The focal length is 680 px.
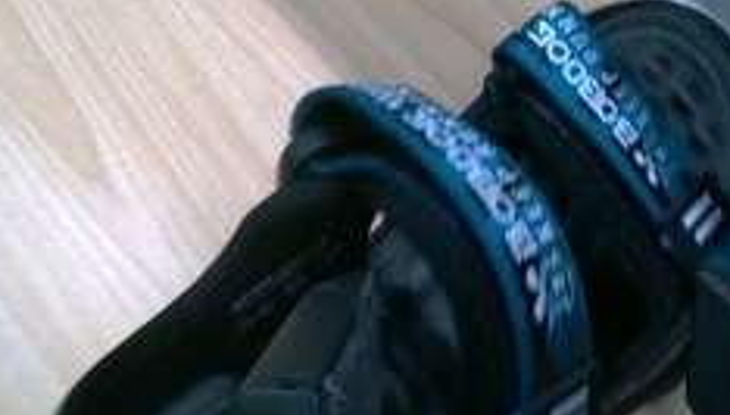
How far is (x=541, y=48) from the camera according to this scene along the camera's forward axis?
0.127 metres

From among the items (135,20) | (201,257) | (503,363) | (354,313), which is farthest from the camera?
(135,20)

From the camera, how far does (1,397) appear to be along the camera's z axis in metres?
0.187

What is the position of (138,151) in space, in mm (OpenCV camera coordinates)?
(-61, -15, 203)

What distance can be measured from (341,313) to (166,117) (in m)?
0.134

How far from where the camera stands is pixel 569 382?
4.53 inches

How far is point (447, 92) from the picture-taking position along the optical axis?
7.79 inches

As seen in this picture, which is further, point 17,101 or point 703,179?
point 17,101

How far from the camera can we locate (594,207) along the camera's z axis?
127 millimetres

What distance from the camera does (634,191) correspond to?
0.124m

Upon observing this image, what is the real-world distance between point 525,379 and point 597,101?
54 mm

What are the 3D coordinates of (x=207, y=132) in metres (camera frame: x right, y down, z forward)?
(-0.043, -0.020, 0.202)

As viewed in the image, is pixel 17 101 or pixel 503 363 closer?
pixel 503 363

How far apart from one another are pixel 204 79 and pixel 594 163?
123mm

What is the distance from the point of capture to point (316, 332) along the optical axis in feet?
0.270

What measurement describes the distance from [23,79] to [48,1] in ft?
0.081

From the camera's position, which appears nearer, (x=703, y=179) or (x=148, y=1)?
(x=703, y=179)

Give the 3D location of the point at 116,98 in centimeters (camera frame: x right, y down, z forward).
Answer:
(-6.8, -3.0, 20.8)

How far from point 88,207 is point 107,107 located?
2.9 cm

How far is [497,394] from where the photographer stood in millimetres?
114

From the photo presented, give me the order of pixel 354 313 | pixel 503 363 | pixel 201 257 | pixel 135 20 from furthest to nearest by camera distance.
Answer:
pixel 135 20, pixel 201 257, pixel 503 363, pixel 354 313

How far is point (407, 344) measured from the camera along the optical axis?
102mm

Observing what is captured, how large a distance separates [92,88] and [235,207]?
0.179 feet
